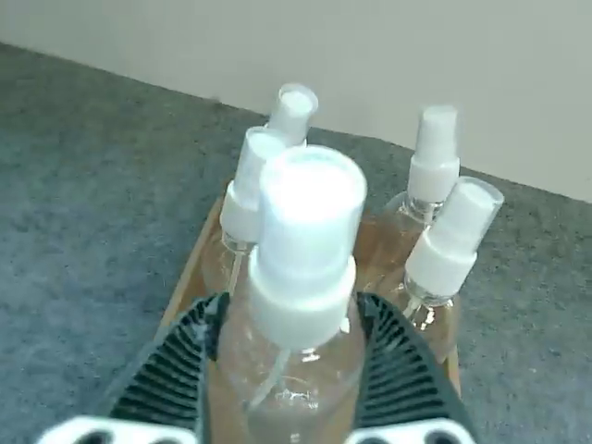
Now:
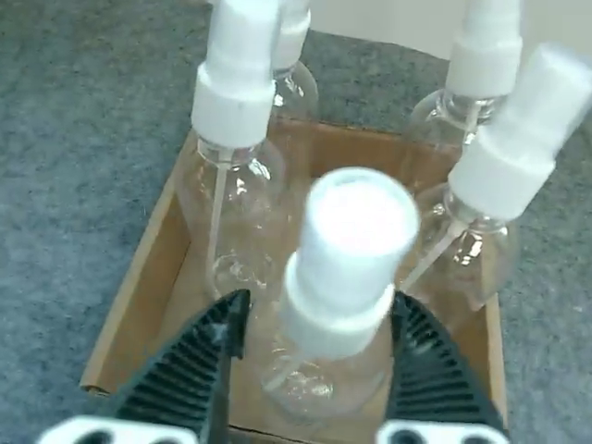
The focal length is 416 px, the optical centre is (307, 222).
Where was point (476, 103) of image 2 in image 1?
[431, 205]
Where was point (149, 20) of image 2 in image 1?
[169, 118]
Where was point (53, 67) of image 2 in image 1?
[87, 158]
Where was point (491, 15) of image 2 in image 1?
[434, 147]
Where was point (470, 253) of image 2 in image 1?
[426, 321]
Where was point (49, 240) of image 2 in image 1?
[82, 308]
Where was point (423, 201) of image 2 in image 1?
[391, 279]
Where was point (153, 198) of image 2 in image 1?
[171, 271]
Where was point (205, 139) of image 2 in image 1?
[229, 234]
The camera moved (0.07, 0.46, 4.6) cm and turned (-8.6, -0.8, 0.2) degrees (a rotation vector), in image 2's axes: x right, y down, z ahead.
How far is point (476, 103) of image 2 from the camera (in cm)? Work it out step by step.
Same point in image 1: (431, 205)
Lens distortion: small
Without the rotation = (431, 205) rotated by (8.6, 0.8, -0.2) degrees = (439, 141)
Shift in y = 141 − 103 = 38 px
Pixels from centre = 141 − 222 = -81 px
Depth = (focal length × move down − pixels from centre × move ahead) ÷ shift = (416 × 0.46 − (-81) × 4.6) ÷ 38 = (191.36 − (-372.6)) ÷ 38 = 563.96 ÷ 38 = 14.8 cm
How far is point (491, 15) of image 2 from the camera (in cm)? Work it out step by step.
Same point in image 1: (434, 147)
Lens distortion: small
Without the rotation = (434, 147) rotated by (8.6, 0.8, -0.2) degrees = (445, 79)
Shift in y = 79 − 15 = 64 px
Pixels from centre = 79 − 222 = -143 px
Depth = (focal length × move down − pixels from centre × move ahead) ÷ shift = (416 × 0.46 − (-143) × 4.6) ÷ 64 = (191.36 − (-657.8)) ÷ 64 = 849.16 ÷ 64 = 13.3 cm
